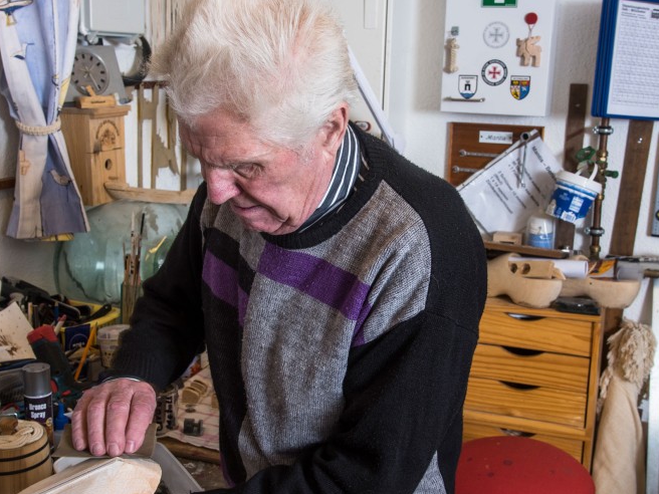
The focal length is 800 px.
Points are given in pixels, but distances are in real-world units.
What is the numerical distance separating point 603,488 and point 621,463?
3.6 inches

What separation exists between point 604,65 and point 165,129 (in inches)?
53.8

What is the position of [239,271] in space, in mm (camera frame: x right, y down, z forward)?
(-130, 36, 1151)

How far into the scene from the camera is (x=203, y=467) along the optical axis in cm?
147

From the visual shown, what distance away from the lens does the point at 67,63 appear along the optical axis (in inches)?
81.4

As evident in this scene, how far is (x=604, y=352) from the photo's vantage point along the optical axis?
2.58 meters

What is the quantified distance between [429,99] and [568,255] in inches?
26.7

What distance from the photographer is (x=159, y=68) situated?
3.15 ft

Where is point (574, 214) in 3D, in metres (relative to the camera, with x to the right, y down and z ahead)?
(0.73, -0.10, 2.44)

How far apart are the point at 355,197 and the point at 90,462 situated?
1.57 feet

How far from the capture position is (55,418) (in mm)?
1507

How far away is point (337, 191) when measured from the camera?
1.03 m

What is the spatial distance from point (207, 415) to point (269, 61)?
0.99 m

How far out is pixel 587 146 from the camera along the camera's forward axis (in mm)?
2557

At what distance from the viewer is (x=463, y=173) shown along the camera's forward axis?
2675mm

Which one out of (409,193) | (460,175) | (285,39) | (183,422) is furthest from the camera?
(460,175)

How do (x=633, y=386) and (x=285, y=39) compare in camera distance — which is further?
(x=633, y=386)

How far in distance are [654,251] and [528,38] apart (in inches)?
30.5

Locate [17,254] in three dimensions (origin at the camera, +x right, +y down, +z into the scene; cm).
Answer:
(-89, 2, 224)

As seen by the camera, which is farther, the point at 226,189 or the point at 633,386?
the point at 633,386

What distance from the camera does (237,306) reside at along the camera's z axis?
118 cm

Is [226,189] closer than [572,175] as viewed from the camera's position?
Yes

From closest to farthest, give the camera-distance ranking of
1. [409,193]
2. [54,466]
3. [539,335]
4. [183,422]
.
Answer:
[409,193] → [54,466] → [183,422] → [539,335]
